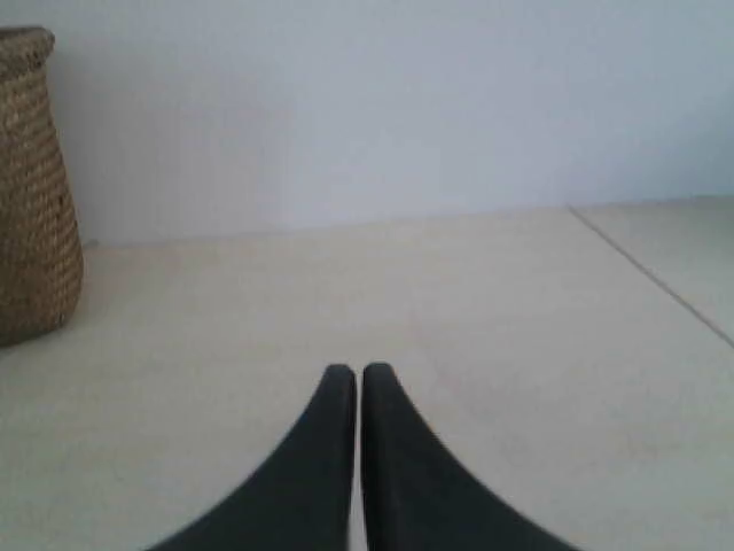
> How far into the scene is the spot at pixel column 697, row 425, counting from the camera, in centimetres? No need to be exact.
39
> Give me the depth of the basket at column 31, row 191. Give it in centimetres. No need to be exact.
47
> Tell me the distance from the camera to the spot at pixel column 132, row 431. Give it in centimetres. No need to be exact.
40
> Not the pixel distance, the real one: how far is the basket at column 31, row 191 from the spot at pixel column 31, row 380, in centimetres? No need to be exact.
15
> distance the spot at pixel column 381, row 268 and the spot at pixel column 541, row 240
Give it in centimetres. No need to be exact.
19
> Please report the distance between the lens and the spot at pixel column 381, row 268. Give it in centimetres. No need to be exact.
60
